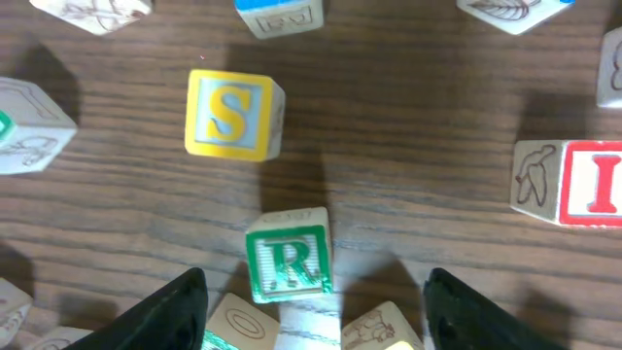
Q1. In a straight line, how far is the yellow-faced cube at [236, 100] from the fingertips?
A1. Roughly 6.7 centimetres.

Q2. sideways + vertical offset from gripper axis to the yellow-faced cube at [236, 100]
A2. 2.6 centimetres left and 4.7 centimetres up.

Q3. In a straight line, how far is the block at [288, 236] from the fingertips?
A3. Roughly 2.4 centimetres.

